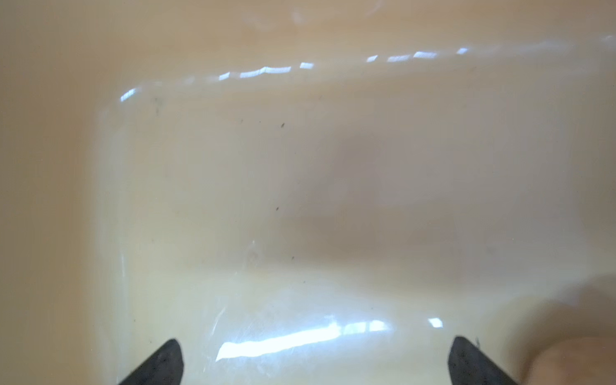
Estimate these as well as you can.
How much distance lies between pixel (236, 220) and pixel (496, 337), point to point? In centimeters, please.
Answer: 15.4 cm.
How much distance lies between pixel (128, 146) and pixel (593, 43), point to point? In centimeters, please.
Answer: 25.6 cm.
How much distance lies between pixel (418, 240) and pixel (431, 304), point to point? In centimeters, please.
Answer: 3.3 cm.
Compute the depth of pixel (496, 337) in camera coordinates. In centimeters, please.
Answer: 14.1 cm.
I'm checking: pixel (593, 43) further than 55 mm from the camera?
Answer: Yes.
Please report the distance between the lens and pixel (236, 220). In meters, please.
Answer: 0.163 m.
